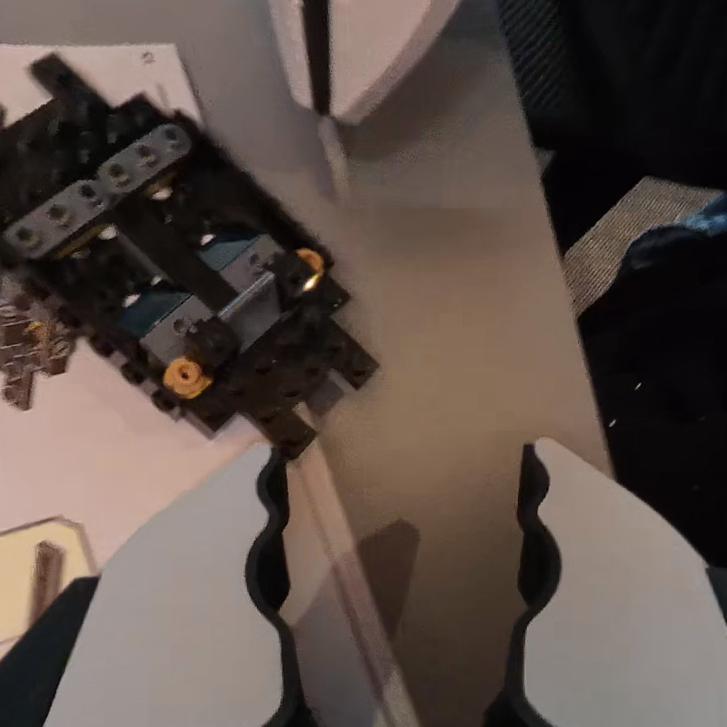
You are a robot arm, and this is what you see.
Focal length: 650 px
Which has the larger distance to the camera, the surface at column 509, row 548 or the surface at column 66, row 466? The surface at column 509, row 548.
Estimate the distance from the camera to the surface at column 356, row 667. Approximately 142 millimeters.
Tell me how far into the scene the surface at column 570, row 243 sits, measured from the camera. Approximately 393 millimeters.
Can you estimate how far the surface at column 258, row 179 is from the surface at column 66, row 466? Approximately 88 millimeters.
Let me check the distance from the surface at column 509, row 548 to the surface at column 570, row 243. Approximately 264 millimeters.
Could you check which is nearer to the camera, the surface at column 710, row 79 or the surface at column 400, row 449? The surface at column 400, row 449.
